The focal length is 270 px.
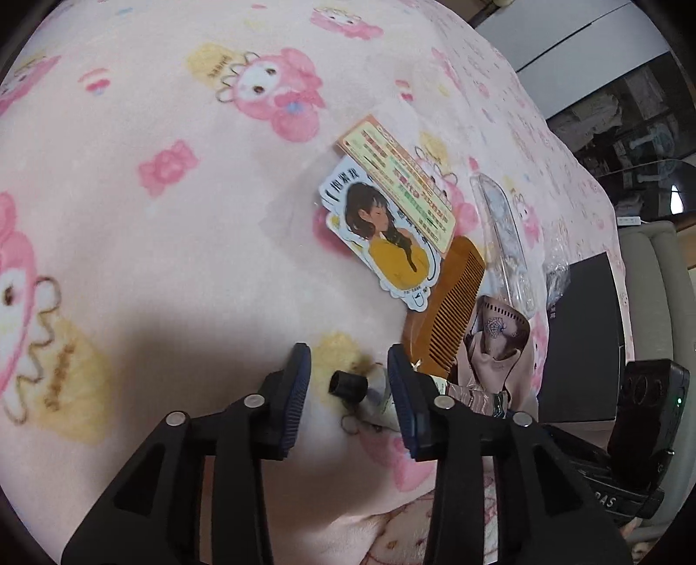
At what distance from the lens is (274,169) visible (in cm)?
12.4

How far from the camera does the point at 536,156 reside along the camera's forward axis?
0.431 metres

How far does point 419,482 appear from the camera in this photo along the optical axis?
0.118m

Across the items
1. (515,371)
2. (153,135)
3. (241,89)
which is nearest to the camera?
(153,135)

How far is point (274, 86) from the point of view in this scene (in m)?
0.132

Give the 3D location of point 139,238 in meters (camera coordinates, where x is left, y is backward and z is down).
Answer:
(0.082, -0.082, -0.018)

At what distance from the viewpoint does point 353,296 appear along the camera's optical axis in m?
0.137

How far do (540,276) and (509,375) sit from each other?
0.607ft

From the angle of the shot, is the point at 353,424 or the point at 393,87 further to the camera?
the point at 393,87

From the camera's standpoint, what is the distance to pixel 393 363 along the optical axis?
0.349ft

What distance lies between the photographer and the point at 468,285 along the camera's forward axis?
0.613 ft

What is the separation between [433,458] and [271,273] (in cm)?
9.7

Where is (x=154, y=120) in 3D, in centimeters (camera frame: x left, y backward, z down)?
(9.6, -8.9, -8.2)

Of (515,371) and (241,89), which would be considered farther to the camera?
(515,371)

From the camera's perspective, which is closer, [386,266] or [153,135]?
[153,135]

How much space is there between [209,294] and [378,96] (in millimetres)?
198

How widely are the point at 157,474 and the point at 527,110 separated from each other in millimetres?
995

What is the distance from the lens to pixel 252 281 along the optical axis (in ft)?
0.359

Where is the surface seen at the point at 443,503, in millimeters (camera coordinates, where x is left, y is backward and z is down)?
(-21, -41, 49)

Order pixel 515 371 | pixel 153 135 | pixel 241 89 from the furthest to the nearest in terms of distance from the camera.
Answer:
pixel 515 371 > pixel 241 89 > pixel 153 135

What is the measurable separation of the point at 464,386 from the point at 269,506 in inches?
5.53

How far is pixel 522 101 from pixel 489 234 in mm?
777

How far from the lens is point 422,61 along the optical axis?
21.8cm
